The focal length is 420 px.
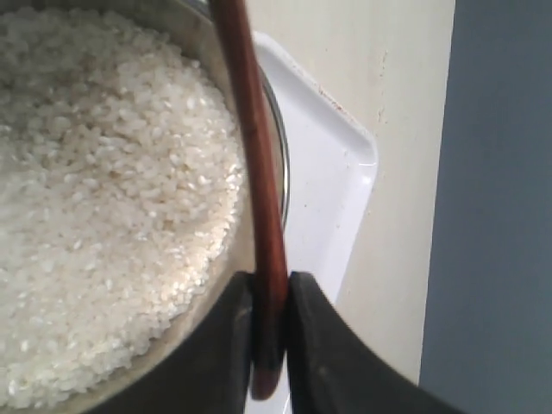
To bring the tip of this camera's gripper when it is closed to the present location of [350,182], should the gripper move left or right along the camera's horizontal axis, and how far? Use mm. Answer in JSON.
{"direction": "right", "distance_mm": 61}

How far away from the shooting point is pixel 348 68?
30.9 centimetres

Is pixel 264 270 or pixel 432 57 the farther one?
pixel 432 57

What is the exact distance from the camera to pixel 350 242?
1.144ft

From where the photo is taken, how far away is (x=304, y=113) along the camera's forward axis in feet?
0.91

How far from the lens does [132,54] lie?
5.23 inches

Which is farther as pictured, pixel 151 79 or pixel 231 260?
pixel 231 260

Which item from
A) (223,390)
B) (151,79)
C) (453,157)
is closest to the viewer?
(223,390)

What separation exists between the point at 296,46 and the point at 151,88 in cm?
14.3

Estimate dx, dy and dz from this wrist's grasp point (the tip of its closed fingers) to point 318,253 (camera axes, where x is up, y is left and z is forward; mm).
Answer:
(-17, -34, 203)

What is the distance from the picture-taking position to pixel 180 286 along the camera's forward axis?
0.553 feet

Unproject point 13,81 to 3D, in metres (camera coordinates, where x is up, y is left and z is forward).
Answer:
(0.030, 0.072, 0.119)

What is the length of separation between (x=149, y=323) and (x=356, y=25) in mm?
245

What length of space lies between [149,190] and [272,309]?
70mm

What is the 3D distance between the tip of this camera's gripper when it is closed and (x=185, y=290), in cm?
6.3

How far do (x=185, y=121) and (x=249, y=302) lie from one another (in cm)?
7.4

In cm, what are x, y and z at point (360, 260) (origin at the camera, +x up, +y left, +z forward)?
(-6.5, -7.8, 38.7)

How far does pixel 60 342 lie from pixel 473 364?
625 millimetres

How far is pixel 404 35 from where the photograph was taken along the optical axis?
0.36m

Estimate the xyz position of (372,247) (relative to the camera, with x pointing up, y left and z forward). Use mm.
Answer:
(-55, -91, 401)

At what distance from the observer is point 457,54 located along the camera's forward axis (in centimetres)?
48.1

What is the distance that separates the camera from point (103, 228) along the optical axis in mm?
146

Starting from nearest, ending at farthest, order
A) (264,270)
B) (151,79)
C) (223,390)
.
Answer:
(223,390)
(264,270)
(151,79)

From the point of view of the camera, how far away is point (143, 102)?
139mm

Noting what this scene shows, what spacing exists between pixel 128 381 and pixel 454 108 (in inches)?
18.36

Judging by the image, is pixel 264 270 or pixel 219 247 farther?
pixel 219 247

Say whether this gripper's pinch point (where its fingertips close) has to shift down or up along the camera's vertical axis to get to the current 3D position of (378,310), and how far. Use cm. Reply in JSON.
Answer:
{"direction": "down", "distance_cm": 9.4}
